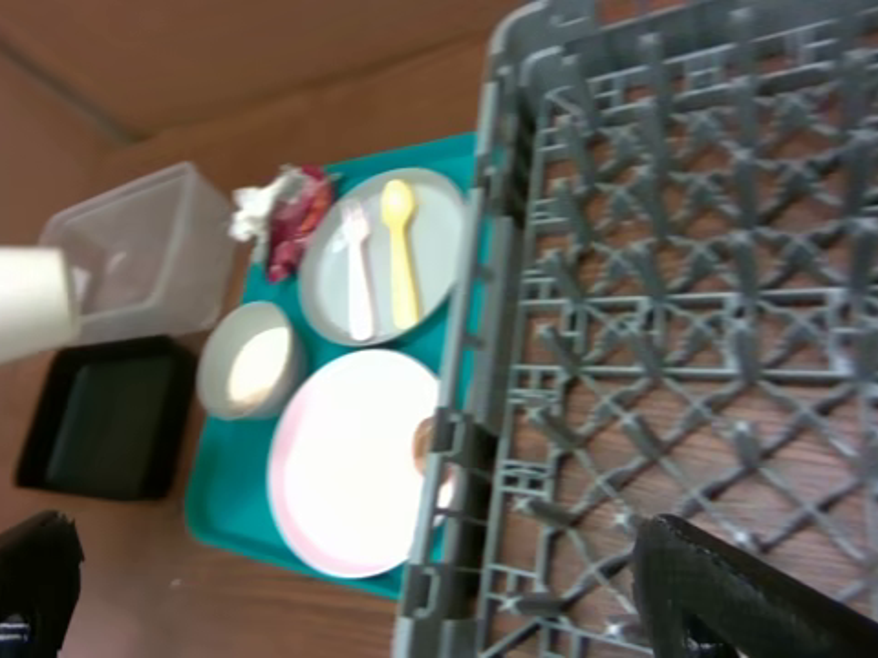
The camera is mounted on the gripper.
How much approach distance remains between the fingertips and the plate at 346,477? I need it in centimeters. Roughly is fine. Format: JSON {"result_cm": 34}
